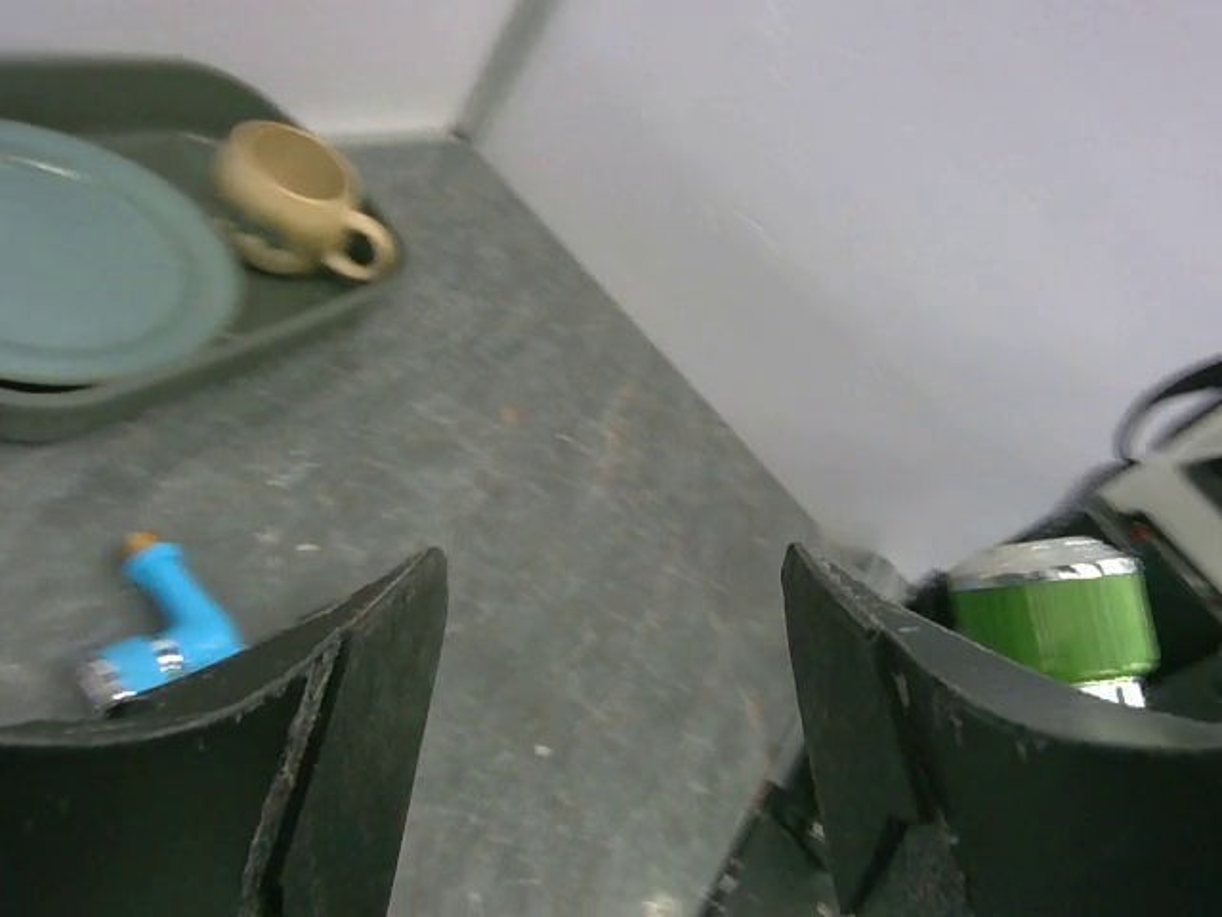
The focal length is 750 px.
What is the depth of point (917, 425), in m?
0.80
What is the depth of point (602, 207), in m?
0.89
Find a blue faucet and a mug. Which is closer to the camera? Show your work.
Blue faucet: pixel (201, 635), depth ~ 38.9 cm
Mug: pixel (291, 190), depth ~ 57.6 cm
Comparison: 38.9 < 57.6
Closer: blue faucet
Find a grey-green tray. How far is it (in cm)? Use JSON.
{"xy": [163, 113], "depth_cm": 59.5}
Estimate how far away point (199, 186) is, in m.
0.59
